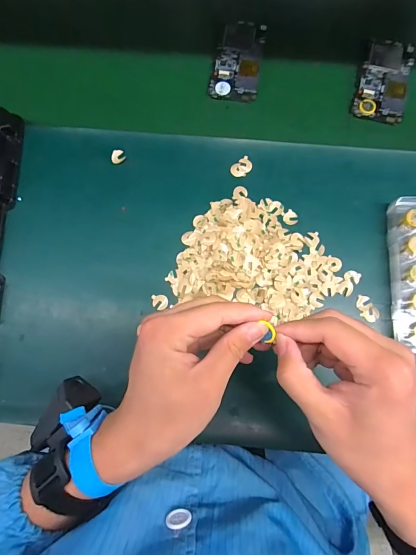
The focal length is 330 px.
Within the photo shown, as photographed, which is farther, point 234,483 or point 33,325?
point 33,325

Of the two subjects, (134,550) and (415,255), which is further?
(415,255)

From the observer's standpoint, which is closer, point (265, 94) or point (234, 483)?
point (234, 483)

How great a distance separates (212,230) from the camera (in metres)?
0.392

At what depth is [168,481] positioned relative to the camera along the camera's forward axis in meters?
0.301

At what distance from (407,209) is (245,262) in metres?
0.194

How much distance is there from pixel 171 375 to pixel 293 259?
0.743 ft

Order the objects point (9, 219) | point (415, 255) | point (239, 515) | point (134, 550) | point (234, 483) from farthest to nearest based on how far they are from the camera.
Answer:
1. point (9, 219)
2. point (415, 255)
3. point (234, 483)
4. point (239, 515)
5. point (134, 550)

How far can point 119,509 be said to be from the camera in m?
0.254

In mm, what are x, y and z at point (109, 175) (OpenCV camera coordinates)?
(-123, -128, 420)

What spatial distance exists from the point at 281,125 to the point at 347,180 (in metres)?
0.109

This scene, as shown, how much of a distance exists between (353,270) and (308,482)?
11.21 inches

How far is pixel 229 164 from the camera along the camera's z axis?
413 mm

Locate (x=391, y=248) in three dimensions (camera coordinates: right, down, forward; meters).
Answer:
(0.211, -0.033, 0.386)

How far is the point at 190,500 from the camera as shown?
0.951 feet

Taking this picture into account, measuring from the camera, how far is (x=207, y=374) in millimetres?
231

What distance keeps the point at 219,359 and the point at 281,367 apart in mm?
46

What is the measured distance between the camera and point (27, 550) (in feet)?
0.800

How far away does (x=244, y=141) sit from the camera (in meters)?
0.413

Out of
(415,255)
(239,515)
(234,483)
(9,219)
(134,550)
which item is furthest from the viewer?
(9,219)

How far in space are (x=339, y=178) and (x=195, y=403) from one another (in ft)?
1.071

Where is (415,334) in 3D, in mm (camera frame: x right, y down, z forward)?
(221, 61, 357)

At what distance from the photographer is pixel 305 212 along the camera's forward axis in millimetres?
407
